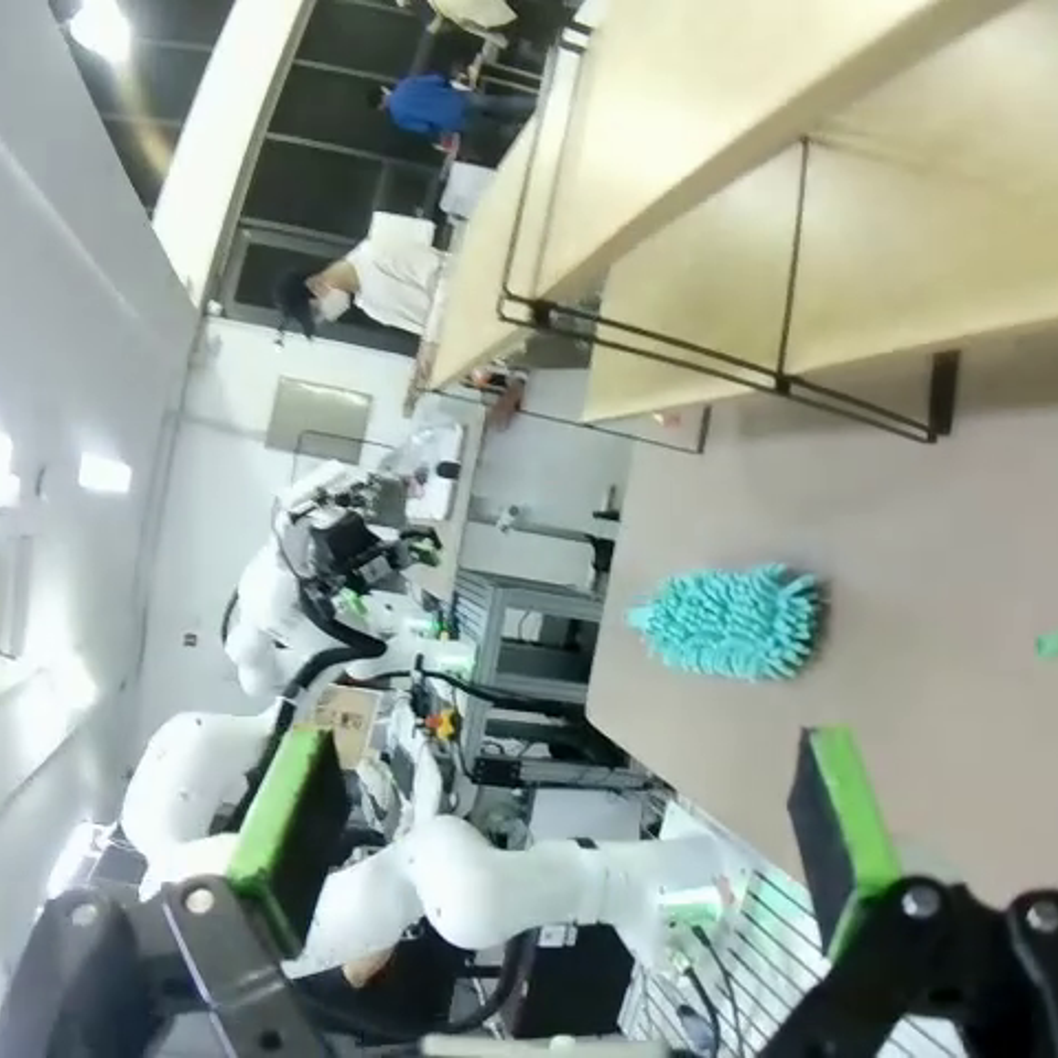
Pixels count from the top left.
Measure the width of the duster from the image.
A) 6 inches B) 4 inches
B
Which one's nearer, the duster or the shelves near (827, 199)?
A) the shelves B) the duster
A
